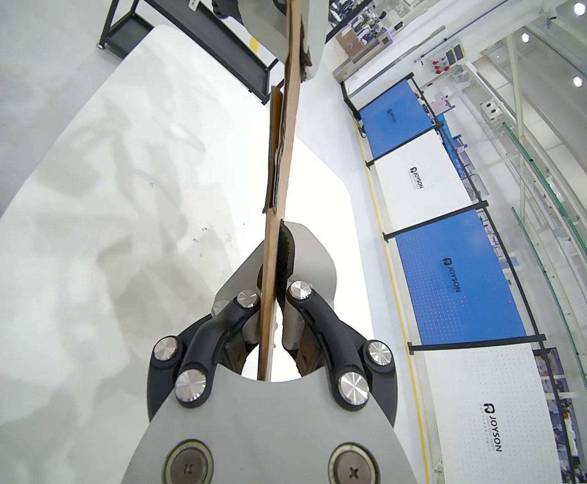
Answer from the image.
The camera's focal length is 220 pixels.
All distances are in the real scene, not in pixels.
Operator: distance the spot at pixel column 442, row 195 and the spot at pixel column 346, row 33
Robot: 3.36 m
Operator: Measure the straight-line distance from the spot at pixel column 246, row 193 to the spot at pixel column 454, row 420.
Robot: 2.97 m
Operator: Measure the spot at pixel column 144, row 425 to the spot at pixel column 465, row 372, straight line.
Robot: 2.91 m
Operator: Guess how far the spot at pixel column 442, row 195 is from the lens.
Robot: 2.56 m
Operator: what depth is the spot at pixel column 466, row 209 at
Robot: 2.32 m
